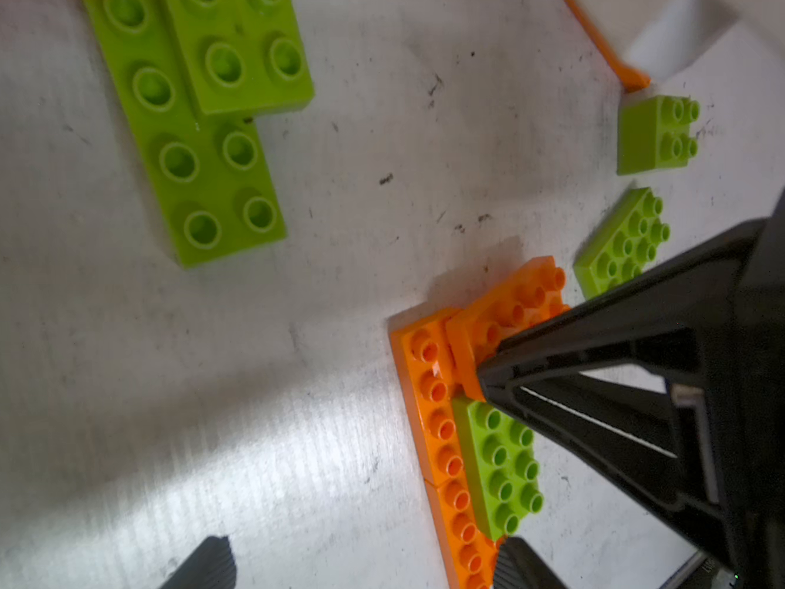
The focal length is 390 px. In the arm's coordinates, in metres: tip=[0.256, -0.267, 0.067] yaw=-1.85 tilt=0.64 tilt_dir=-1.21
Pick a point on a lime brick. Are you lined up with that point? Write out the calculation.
Lime brick: pixel (501, 471)
Spot straight below the gripper: (288, 472)
Offset right in the picture ≈ 0.087 m
Offset up in the picture ≈ -0.012 m
Picture right, in the arm's axes = (cos(yaw), sin(yaw)) = (cos(-1.85), sin(-1.85)) = (-0.276, -0.961)
Picture up, in the arm's axes = (-sin(yaw), cos(yaw)) = (0.961, -0.276)
Move = offset right × picture right + offset up × picture up = 0.087 × (-0.276, -0.961) + (-0.012) × (0.961, -0.276) = (-0.036, -0.080) m
Target = tip + move = (0.256, -0.267) + (-0.036, -0.080) = (0.220, -0.347) m
Length of the move = √((-0.036)² + (-0.080)²) = 0.088 m
Lined up (within 0.02 m)? 0.088 ≥ 0.02, so no
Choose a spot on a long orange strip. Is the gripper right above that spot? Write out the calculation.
Long orange strip: pixel (445, 466)
Spot straight below the gripper: (288, 472)
Offset right in the picture ≈ 0.061 m
Offset up in the picture ≈ -0.006 m
Picture right, in the arm's axes = (cos(yaw), sin(yaw)) = (cos(-1.85), sin(-1.85)) = (-0.276, -0.961)
Picture up, in the arm's axes = (-sin(yaw), cos(yaw)) = (0.961, -0.276)
Move = offset right × picture right + offset up × picture up = 0.061 × (-0.276, -0.961) + (-0.006) × (0.961, -0.276) = (-0.023, -0.057) m
Target = tip + move = (0.256, -0.267) + (-0.023, -0.057) = (0.233, -0.324) m
Length of the move = √((-0.023)² + (-0.057)²) = 0.061 m
Lined up (within 0.02 m)? 0.061 ≥ 0.02, so no
